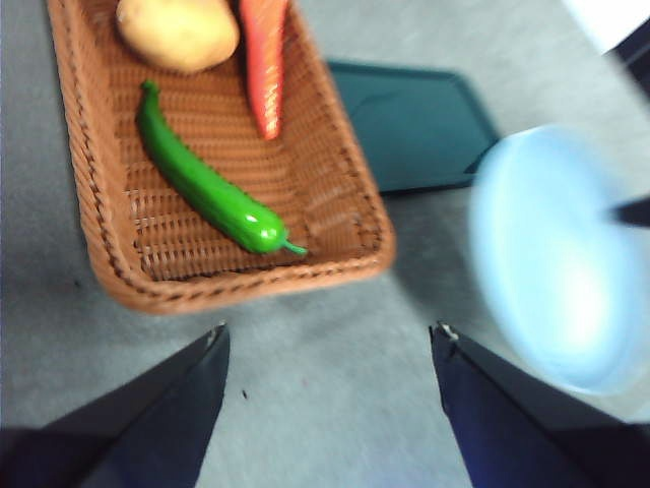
### To extend this photo's scene beyond the potato, continuing away from the gripper, should I add canvas on the right or left edge?
Left.

### If this photo were mirrored left to right, would the potato end up on the right half?
Yes.

